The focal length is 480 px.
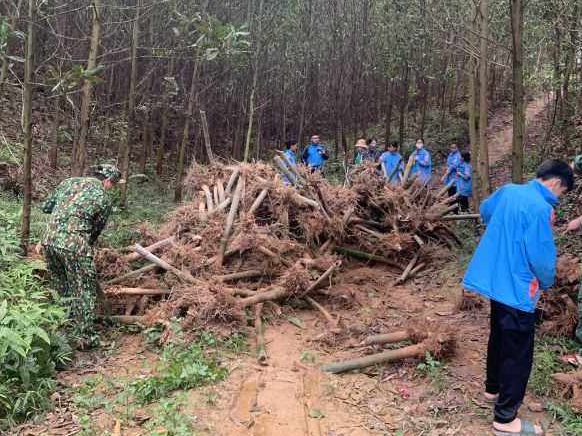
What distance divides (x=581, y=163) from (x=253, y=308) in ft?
12.2

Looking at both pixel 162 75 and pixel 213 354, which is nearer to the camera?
pixel 213 354

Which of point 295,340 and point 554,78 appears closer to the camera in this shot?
point 295,340

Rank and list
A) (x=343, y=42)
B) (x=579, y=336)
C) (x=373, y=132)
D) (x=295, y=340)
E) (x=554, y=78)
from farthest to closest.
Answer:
(x=373, y=132)
(x=343, y=42)
(x=554, y=78)
(x=295, y=340)
(x=579, y=336)

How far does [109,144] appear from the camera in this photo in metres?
14.8

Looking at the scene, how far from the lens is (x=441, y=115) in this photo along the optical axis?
21.4 meters

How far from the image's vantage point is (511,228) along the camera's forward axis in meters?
3.41

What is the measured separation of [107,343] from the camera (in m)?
5.09

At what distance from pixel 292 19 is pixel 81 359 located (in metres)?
14.4

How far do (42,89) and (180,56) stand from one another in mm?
5653

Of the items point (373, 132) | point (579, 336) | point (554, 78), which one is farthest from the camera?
point (373, 132)

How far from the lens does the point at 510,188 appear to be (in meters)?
3.50

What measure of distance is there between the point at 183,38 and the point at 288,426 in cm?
1110

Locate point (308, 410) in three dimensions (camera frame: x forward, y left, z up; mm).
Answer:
(3975, -143, -1552)

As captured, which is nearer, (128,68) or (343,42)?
(128,68)

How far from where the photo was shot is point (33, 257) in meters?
5.82

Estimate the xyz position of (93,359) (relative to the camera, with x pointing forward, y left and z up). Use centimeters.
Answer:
(477, 192, -137)

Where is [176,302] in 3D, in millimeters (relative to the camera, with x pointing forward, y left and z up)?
(5319, 1255, -919)

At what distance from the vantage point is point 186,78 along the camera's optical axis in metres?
15.5

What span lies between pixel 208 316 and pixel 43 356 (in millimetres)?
1571

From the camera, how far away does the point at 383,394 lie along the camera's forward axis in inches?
165

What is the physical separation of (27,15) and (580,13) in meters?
12.1

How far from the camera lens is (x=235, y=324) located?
5.30m
